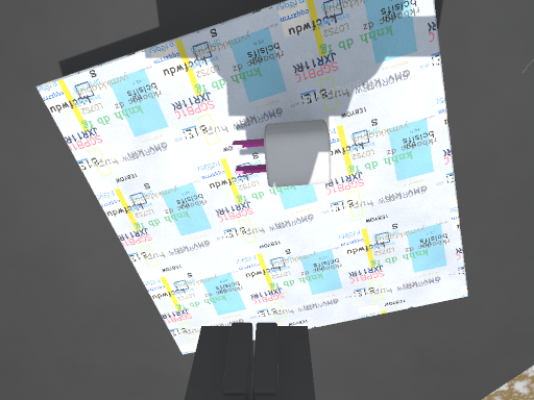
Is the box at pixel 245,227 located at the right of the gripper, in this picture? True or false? false
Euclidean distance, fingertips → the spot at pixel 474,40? I estimate 183mm.
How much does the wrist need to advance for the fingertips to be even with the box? 109mm ahead.
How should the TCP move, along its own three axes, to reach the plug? Roughly 13mm right, 33mm up and 78mm forward.
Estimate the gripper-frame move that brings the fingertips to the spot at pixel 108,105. 74mm left, 47mm up and 107mm forward to reach the spot at pixel 108,105.
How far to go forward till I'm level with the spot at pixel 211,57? 106mm more.
